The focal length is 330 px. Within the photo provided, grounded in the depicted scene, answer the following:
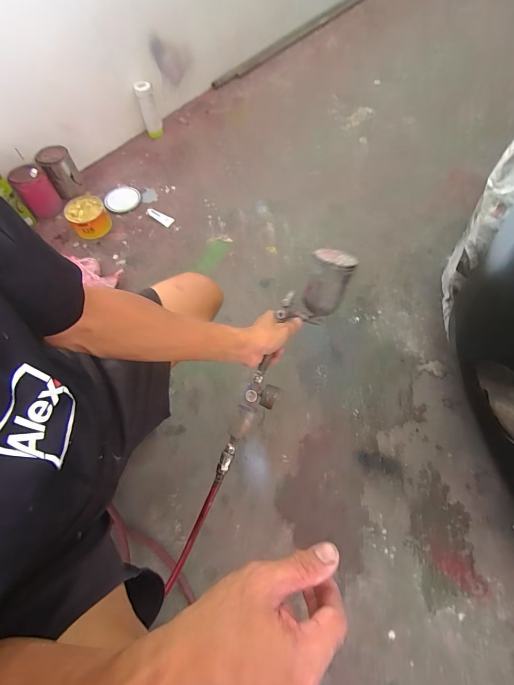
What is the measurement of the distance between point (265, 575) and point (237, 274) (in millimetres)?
881

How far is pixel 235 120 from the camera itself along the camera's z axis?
1476 mm

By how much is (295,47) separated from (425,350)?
196.3 centimetres

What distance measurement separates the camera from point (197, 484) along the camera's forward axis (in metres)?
0.760

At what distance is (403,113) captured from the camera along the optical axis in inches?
56.66

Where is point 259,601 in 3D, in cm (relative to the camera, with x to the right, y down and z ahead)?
(0.2, 17.9, 23.0)

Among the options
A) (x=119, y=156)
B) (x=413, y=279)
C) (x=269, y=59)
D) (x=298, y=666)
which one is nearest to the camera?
(x=298, y=666)

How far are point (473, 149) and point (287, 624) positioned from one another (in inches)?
64.54

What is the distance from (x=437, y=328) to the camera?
92.5cm

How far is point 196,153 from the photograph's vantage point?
1399 mm

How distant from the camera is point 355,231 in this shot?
1.110m

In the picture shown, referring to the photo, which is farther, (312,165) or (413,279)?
(312,165)

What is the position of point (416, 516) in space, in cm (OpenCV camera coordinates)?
(34.2, 37.3, 71.4)

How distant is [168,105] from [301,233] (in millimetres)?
1007

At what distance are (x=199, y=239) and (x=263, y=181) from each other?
0.371 metres

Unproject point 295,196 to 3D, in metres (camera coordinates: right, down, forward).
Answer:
(0.136, -0.519, 1.190)

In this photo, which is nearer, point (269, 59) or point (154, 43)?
point (154, 43)

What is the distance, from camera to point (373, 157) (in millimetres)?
1332

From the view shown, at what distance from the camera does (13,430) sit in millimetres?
287

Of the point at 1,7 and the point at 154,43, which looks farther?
the point at 154,43

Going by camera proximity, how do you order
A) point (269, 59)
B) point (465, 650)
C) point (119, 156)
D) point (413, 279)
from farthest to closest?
point (269, 59)
point (119, 156)
point (413, 279)
point (465, 650)

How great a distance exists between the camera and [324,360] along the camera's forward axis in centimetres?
88.1

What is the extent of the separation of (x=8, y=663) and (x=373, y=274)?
1.061 m
